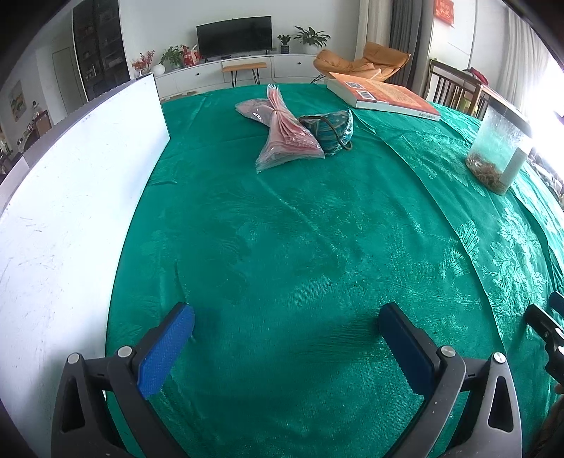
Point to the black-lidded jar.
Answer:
(501,144)

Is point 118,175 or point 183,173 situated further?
point 183,173

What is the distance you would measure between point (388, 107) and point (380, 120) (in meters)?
0.058

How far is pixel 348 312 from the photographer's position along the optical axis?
111 mm

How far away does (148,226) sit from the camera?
0.148 metres

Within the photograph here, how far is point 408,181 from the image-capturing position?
17.9cm

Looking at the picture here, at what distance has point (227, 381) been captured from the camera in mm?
89

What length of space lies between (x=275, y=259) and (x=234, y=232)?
3.5 centimetres

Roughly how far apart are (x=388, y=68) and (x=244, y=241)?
2.256 meters

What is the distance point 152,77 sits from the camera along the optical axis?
0.160 metres

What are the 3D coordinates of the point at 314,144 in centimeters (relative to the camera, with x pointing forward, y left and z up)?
(16.8, -2.5, 8.2)

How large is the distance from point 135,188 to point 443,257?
26.3 cm

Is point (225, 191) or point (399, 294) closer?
point (399, 294)

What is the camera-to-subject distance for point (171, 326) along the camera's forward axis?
0.275ft

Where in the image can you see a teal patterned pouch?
(333, 130)

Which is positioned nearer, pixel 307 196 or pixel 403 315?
pixel 403 315

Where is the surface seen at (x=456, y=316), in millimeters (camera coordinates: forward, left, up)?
(104, -113, -49)

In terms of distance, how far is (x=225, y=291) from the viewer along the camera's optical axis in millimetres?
119

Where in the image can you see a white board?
(71, 197)

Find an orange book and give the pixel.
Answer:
(382, 97)

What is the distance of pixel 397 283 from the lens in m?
0.121
